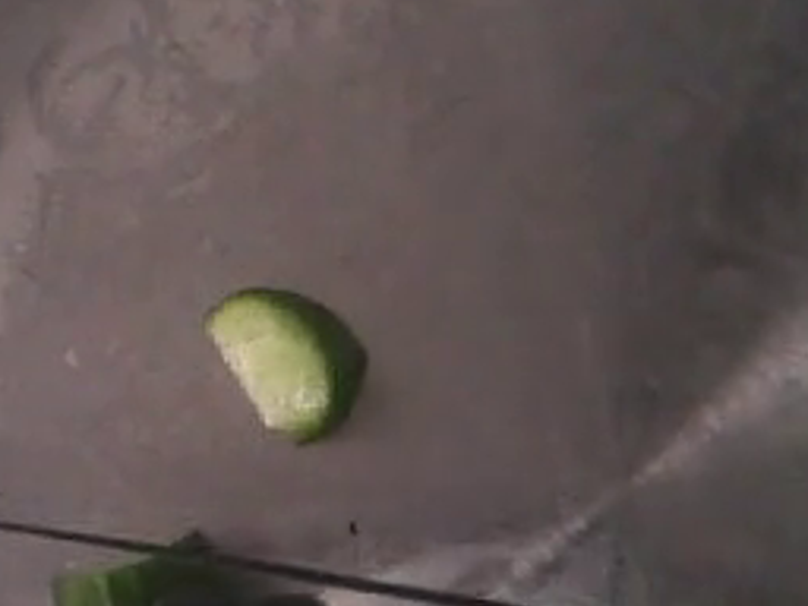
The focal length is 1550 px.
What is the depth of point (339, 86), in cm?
22.9
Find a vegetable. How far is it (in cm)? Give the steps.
Pixel: (291, 351)
Edges: (252, 288), (338, 425)
Size in the image = √((338 - 252)² + (425 - 288)²) = 162 px
Real size ≈ 2.3 cm
Depth = focal length · real size / size in the image = 1550 · 2.3 / 162 = 22.0 cm
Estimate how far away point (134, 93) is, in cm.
23.5
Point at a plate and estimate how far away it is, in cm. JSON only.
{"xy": [699, 17], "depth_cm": 22.1}
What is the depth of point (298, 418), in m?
0.22
